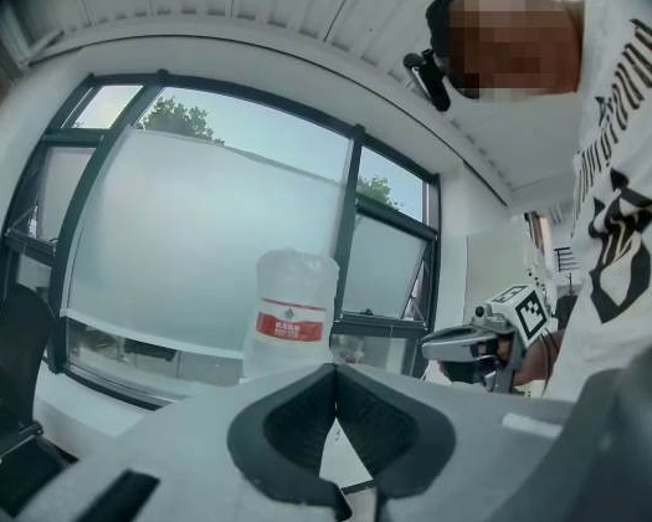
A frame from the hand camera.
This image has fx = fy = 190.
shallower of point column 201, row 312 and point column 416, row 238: point column 201, row 312
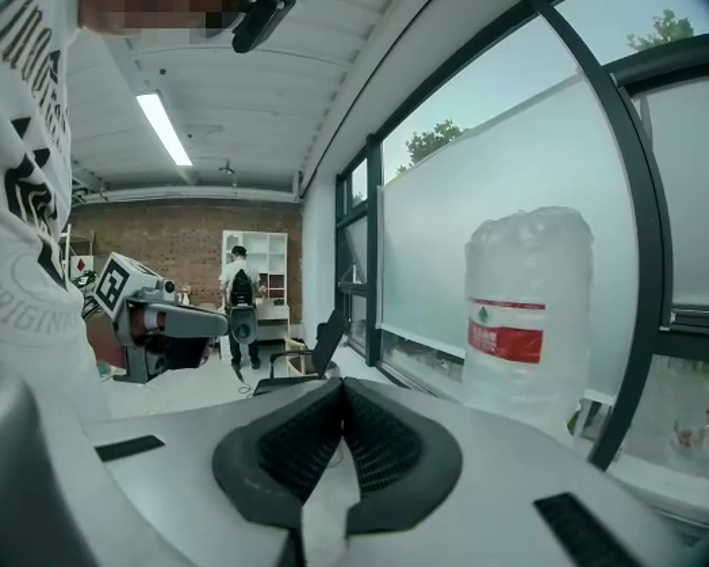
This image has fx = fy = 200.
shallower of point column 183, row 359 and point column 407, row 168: point column 183, row 359
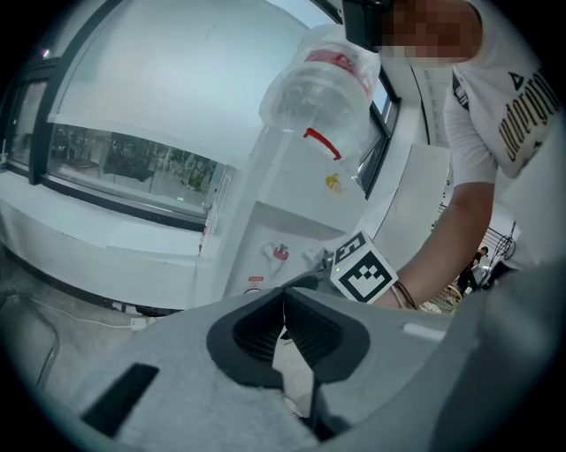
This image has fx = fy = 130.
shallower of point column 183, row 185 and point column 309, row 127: point column 309, row 127
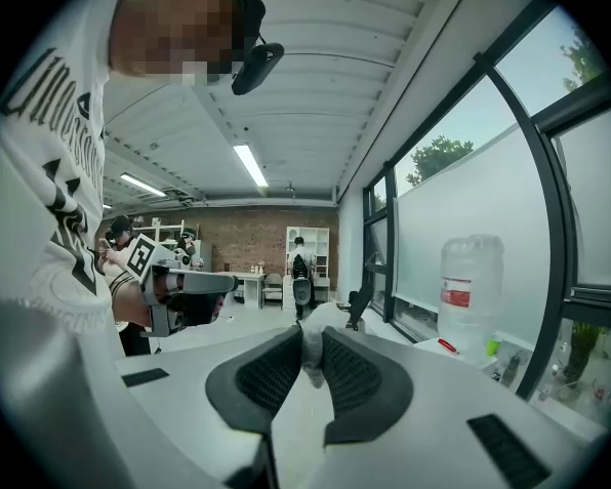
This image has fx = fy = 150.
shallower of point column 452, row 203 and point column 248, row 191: point column 452, row 203
